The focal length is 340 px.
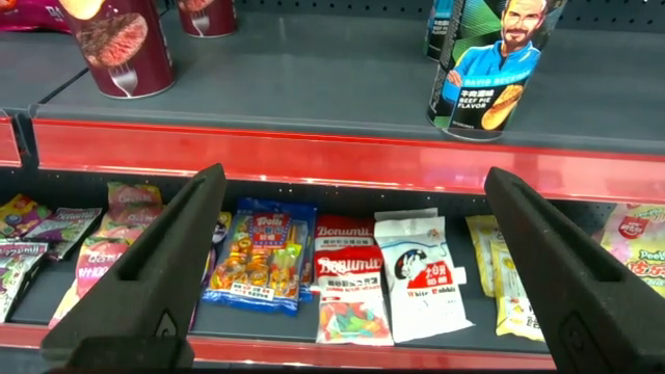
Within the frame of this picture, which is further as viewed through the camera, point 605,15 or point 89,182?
point 89,182

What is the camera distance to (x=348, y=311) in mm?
561

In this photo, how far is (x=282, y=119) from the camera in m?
0.266

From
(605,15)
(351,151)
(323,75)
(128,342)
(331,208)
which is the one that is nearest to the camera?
(128,342)

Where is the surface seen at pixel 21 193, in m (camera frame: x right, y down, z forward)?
(-0.706, 0.004, 0.777)

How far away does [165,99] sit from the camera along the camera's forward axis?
0.959ft

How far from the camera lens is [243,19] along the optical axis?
0.450 metres

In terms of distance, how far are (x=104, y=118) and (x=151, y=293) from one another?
258 mm

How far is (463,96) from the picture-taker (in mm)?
245

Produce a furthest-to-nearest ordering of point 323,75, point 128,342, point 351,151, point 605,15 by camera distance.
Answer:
1. point 605,15
2. point 323,75
3. point 351,151
4. point 128,342

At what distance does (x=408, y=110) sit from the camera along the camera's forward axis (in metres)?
0.290

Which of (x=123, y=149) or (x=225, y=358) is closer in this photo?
(x=123, y=149)

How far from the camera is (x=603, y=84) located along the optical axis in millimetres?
349

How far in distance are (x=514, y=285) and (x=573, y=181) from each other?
1.344 ft

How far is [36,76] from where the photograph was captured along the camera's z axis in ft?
1.038

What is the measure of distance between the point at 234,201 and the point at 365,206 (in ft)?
0.883

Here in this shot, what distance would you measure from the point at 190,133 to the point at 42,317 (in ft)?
2.184

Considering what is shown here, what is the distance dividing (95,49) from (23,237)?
67.9 cm

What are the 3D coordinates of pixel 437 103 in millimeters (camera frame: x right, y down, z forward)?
(85, -69, 266)

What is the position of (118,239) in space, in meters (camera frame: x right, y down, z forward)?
(-0.406, 0.092, 0.654)

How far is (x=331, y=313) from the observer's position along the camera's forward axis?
1.838 ft

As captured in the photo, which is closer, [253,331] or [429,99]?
[429,99]

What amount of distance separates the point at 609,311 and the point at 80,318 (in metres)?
0.106
